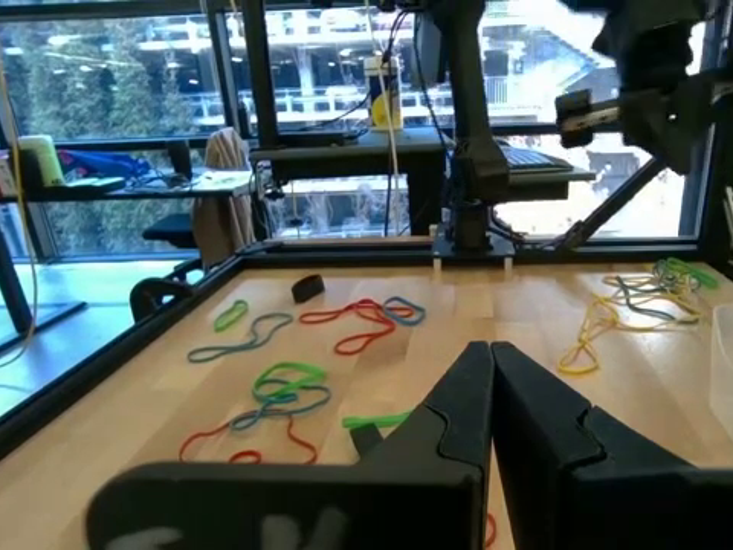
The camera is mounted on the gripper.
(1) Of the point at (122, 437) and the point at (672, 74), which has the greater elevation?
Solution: point at (672, 74)
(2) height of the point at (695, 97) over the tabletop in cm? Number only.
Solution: 23.8
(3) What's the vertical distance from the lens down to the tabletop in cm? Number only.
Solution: 24.7
